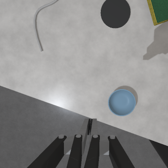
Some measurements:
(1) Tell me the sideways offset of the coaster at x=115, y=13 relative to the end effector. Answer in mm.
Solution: Should be 63mm to the right.
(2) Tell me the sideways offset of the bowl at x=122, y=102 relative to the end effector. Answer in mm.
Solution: Should be 89mm to the right.
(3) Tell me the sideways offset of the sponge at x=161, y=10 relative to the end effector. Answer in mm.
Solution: Should be 197mm to the right.
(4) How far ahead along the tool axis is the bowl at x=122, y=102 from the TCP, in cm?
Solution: About 26.7cm along the axis.
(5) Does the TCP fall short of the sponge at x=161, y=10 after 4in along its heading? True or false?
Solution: true
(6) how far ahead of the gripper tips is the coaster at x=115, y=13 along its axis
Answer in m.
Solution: Roughly 0.265m.
